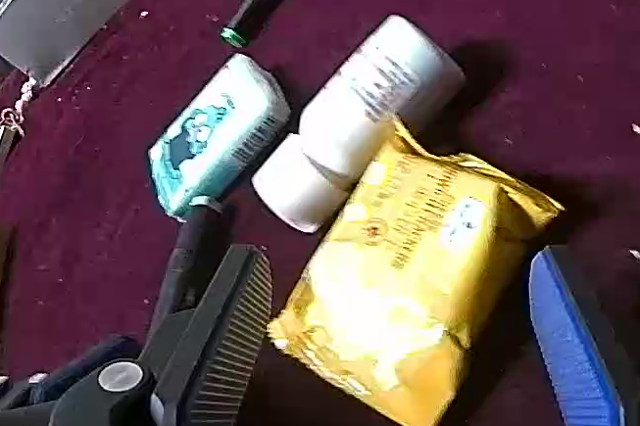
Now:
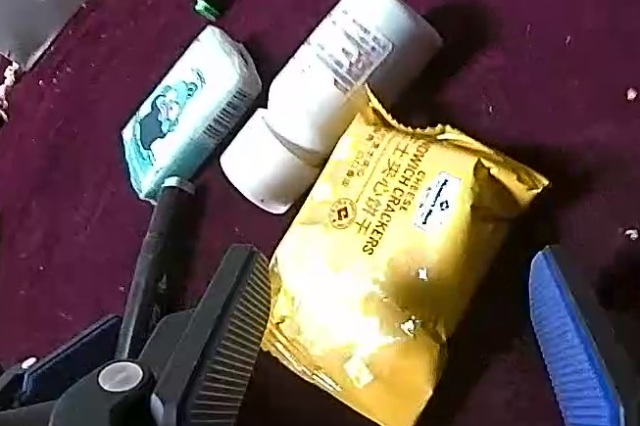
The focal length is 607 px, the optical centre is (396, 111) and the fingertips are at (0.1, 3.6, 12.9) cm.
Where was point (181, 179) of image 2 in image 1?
[210, 198]
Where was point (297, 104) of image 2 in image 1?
[329, 132]
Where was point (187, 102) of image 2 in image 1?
[217, 125]
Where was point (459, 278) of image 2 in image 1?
[480, 293]
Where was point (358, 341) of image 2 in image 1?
[385, 348]
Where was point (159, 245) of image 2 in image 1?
[188, 261]
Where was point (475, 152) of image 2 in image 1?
[497, 178]
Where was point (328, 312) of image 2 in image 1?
[358, 322]
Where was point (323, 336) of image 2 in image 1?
[352, 343]
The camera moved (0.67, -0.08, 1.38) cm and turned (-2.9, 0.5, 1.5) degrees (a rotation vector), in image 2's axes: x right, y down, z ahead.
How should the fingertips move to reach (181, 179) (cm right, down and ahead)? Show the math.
Match in image 1: (210, 198)
Lens distortion: too large to triangulate
Depth ≈ 24.1 cm
Right of the camera ≈ -9.0 cm
Down from the camera ≈ 2.9 cm
Offset = (right, down, depth) − fingertips = (-9.0, 2.9, 24.1) − (0.1, 3.6, 12.9) = (-9.1, -0.7, 11.2) cm
Would the fingertips close on that exact spot? no
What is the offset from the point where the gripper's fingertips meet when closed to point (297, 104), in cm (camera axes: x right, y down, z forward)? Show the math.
Match in image 1: (329, 132)
Lens distortion: small
Without the rotation = (329, 132) rotated by (2.9, -0.5, -1.5) degrees = (324, 103)
Disparity in x = 324 − 297 = 27 px
Pixels from centre = 324 − 396 = -72 px
Depth = (focal length × move right − pixels from centre × move ahead) ÷ disparity = (607 × 0.67 − (-72) × 1.38) ÷ 27 = (406.69 − (-99.36)) ÷ 27 = 506.05 ÷ 27 = 18.7 cm
Right of the camera = (x − centre x) × depth ÷ focal length = (297 − 396) × 18.7 ÷ 607 = -3.0 cm
Down from the camera = (y − centre y) × depth ÷ focal length = (104 − 111) × 18.7 ÷ 607 = -0.2 cm
Offset = (right, down, depth) − fingertips = (-3.0, -0.2, 18.7) − (0.1, 3.6, 12.9) = (-3.1, -3.8, 5.8) cm
Would the fingertips close on that exact spot? no
